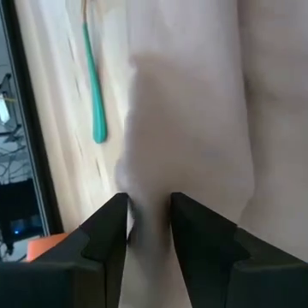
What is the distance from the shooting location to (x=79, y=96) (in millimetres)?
292

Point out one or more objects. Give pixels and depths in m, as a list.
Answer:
- napkin [149,201]: 0.111 m

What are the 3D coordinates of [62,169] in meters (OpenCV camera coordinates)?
(-0.117, 0.020, 0.346)

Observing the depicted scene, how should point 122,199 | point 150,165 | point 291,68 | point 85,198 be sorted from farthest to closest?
1. point 85,198
2. point 291,68
3. point 150,165
4. point 122,199

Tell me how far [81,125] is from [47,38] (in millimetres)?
129

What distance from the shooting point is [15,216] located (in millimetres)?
2150

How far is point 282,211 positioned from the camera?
15.1cm

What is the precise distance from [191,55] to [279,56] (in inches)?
1.81

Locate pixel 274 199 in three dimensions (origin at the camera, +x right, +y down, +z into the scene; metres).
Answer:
(0.063, 0.024, 0.154)

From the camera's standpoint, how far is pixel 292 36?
0.136 metres

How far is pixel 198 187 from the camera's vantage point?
0.418 feet

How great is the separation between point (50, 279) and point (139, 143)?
0.085 meters

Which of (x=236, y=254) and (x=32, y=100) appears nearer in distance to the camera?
(x=236, y=254)

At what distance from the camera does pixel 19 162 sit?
244.0cm

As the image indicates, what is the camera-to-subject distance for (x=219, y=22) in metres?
0.134

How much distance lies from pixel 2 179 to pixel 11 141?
1.805 feet

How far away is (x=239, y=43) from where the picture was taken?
6.12 inches

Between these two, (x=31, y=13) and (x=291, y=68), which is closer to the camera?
(x=291, y=68)
